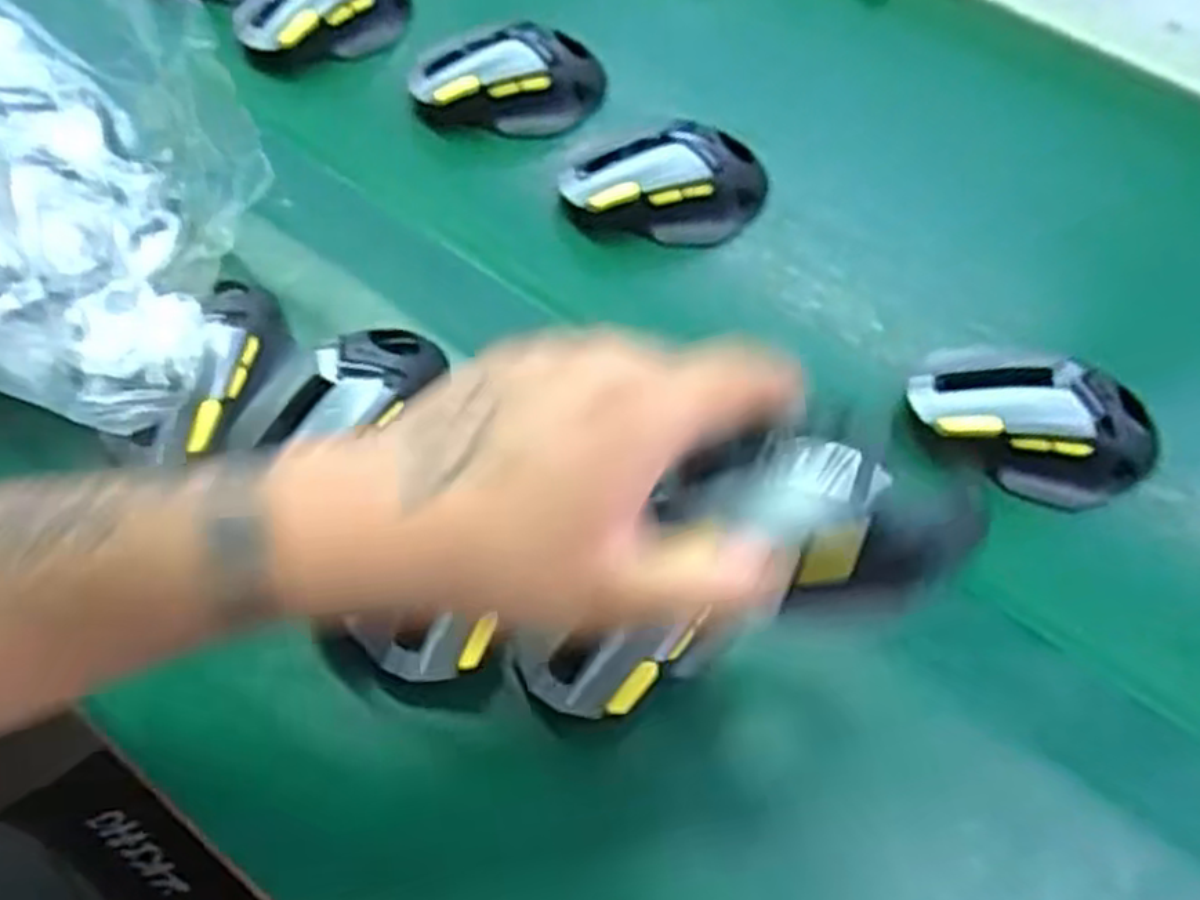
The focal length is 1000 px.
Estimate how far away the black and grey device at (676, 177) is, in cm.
55.9
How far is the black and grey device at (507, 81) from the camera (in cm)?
60.4
